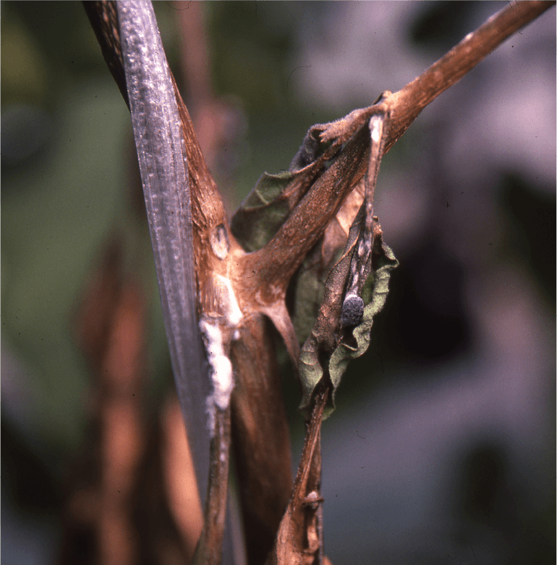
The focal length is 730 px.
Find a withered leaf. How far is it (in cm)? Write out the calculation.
Position in the image: (328, 321)
Opposite edges: (304, 410), (380, 228)
Size in pixels = √((380 - 304)² + (410 - 228)²) = 197 px
Actual size ≈ 2.4 cm
Depth = focal length · actual size / size in pixels = 730 · 2.4 / 197 = 8.9 cm
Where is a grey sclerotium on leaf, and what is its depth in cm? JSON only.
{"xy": [352, 310], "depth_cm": 8.6}
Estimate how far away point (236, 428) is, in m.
0.099
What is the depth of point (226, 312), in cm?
9.5
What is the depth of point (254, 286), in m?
0.097
